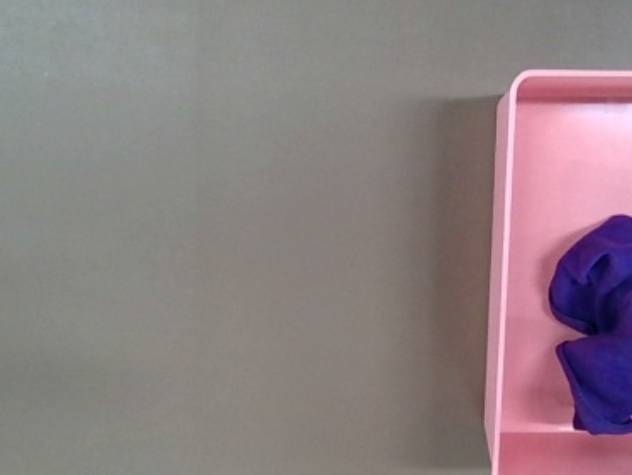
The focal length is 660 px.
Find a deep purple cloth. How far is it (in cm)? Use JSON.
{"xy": [612, 282], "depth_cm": 53.2}
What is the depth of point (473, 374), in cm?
60.0
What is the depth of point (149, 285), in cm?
57.9
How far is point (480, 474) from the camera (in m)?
0.63
